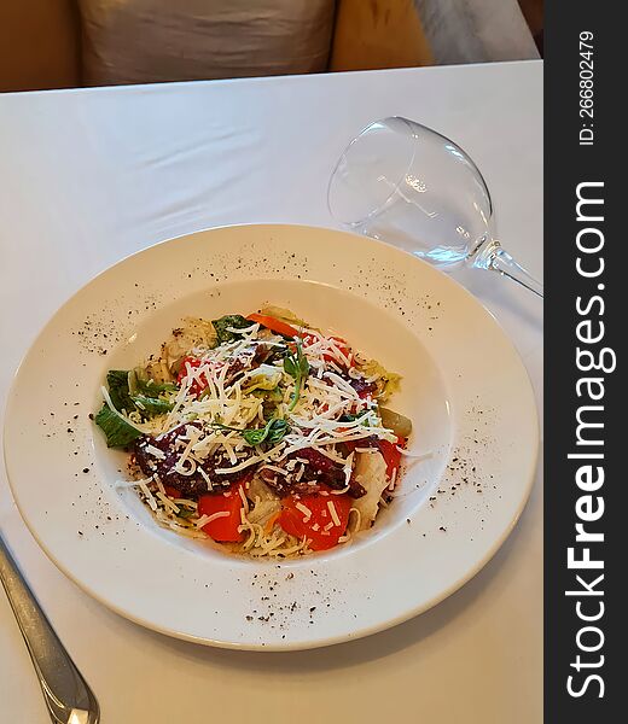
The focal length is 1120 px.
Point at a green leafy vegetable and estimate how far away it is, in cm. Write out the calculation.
Pixel: (261, 433)
Endpoints: (214, 426), (288, 431)
Span in pixels = √((288 - 214)² + (431 - 426)²) = 74 px
Real span ≈ 3.7 cm
Distance = focal length · real span / span in pixels = 1120 · 3.7 / 74 = 56.0 cm
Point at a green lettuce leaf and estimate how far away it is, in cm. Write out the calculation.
Pixel: (116, 428)
Endpoints: (98, 413), (131, 442)
Span in pixels = √((131 - 98)² + (442 - 413)²) = 44 px
Real span ≈ 2.3 cm
Distance = focal length · real span / span in pixels = 1120 · 2.3 / 44 = 58.5 cm
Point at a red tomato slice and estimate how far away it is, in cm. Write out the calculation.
Pixel: (317, 518)
Endpoints: (279, 517), (348, 519)
Span in pixels = √((348 - 279)² + (519 - 517)²) = 69 px
Real span ≈ 3.4 cm
Distance = focal length · real span / span in pixels = 1120 · 3.4 / 69 = 55.2 cm
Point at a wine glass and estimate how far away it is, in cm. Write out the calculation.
Pixel: (419, 197)
Endpoints: (347, 149), (542, 286)
Span in pixels = √((542 - 347)² + (286 - 149)²) = 238 px
Real span ≈ 14.6 cm
Distance = focal length · real span / span in pixels = 1120 · 14.6 / 238 = 68.7 cm
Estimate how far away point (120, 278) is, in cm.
63.9
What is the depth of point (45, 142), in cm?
77.3
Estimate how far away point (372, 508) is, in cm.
56.6
